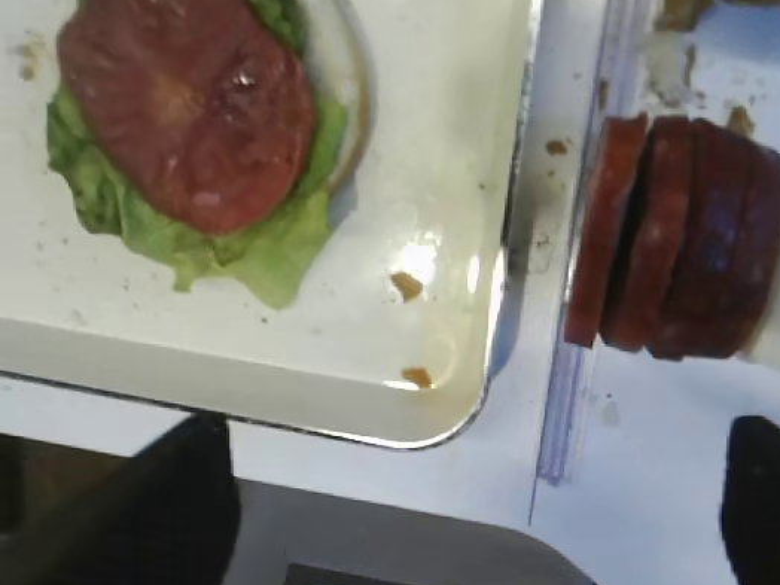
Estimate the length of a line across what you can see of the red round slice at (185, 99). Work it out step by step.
Real size ≈ 6.0 cm
Edge pixels: (113, 159), (268, 32)
Apparent size = √((268 − 113)² + (159 − 32)²) = 200 px
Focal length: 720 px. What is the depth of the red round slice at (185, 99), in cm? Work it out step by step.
Distance from the camera = focal length × real size / apparent size = 720 × 6.0 / 200 = 21.6 cm
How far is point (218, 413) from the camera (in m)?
0.24
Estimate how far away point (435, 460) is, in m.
0.27
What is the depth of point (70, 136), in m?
0.22
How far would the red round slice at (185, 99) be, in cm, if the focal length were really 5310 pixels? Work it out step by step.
Distance from the camera = focal length × real size / apparent size = 5310 × 6.0 / 200 = 159.3 cm
